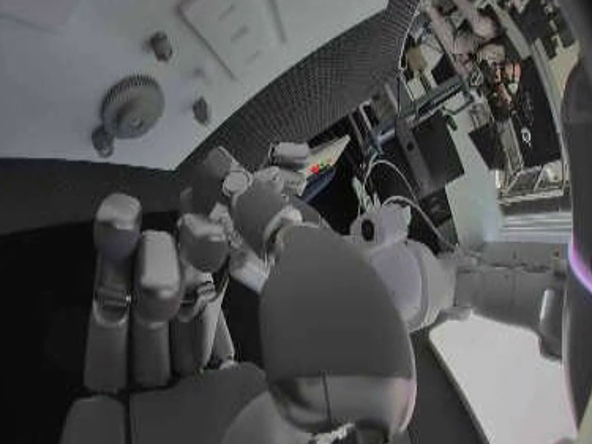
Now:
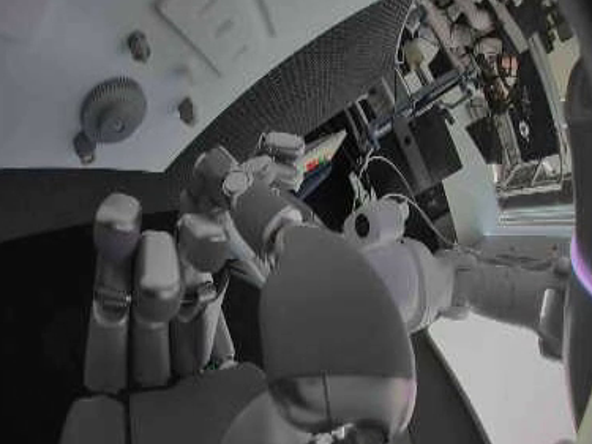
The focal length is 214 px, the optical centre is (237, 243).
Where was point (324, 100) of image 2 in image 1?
[329, 105]
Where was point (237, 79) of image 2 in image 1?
[249, 83]
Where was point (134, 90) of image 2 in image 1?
[154, 89]
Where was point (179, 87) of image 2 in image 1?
[195, 88]
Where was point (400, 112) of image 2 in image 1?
[403, 118]
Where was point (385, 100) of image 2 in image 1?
[389, 105]
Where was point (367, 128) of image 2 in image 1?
[370, 133]
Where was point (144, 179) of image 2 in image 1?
[157, 177]
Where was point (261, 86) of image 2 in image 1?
[270, 89]
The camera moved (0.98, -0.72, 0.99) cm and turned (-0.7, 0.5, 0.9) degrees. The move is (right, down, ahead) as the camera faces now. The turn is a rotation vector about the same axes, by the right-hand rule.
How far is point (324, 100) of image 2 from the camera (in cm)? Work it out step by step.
In image 1: (329, 105)
Lens distortion: too large to triangulate
Estimated depth ≈ 41.0 cm
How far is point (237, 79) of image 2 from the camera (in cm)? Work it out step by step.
In image 1: (249, 83)
Lens distortion: too large to triangulate
Estimated depth ≈ 22.7 cm
